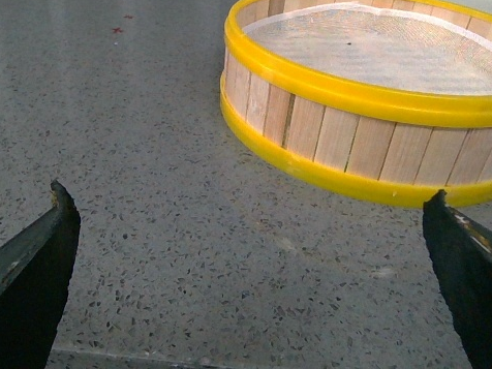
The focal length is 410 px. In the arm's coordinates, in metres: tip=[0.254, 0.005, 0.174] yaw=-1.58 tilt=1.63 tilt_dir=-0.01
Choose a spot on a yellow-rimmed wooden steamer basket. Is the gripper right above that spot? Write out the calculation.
Yellow-rimmed wooden steamer basket: pixel (361, 141)
Spot straight below the gripper: below the picture
Gap right in the picture: about 0.068 m
Gap up in the picture: about 0.101 m
Picture right, in the arm's axes = (cos(yaw), sin(yaw)) = (cos(-1.58), sin(-1.58)) = (-0.009, -1.000)
Picture up, in the arm's axes = (-sin(yaw), cos(yaw)) = (1.000, -0.009)
Move = gap right * picture right + gap up * picture up = 0.068 * (-0.009, -1.000) + 0.101 * (1.000, -0.009) = (0.100, -0.069) m
Goal = tip + move = (0.254, 0.005) + (0.100, -0.069) = (0.354, -0.064) m
Length of the move = sqrt(0.100^2 + (-0.069)^2) = 0.121 m
Lined up (within 0.02 m)? 0.121 >= 0.02, so no
